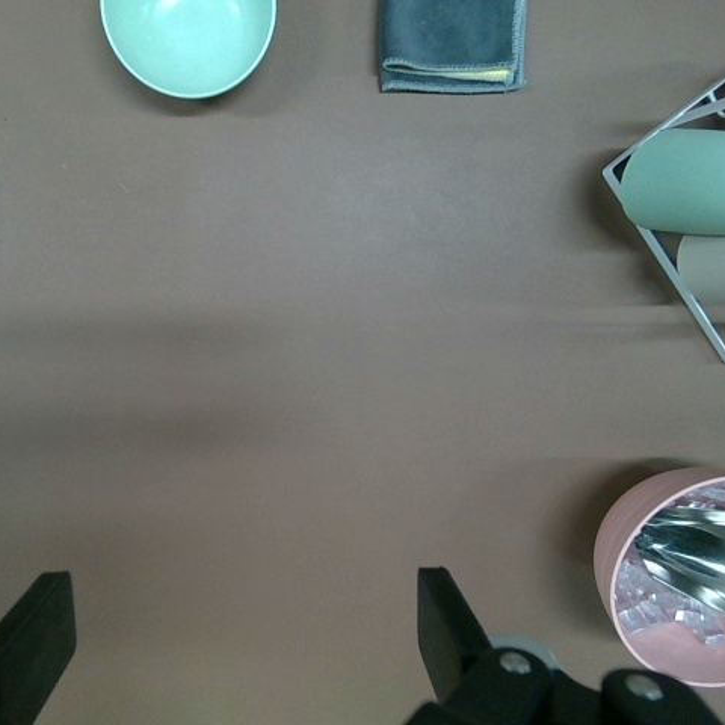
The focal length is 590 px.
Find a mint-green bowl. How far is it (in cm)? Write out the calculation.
Pixel: (188, 44)
Edges: (112, 49), (268, 49)
Size in pixels = 268 − 112 = 156 px
True size ≈ 12.4 cm
Distance from the camera = focal length × true size / size in pixels = 590 × 12.4 / 156 = 46.9 cm
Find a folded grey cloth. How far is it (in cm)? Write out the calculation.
Pixel: (452, 44)
Edges: (378, 47), (524, 47)
Size in pixels = 524 − 378 = 146 px
True size ≈ 12.4 cm
Distance from the camera = focal length × true size / size in pixels = 590 × 12.4 / 146 = 50.1 cm
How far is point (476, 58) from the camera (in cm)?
49.1
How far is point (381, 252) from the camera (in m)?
0.53
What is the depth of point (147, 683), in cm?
61.4
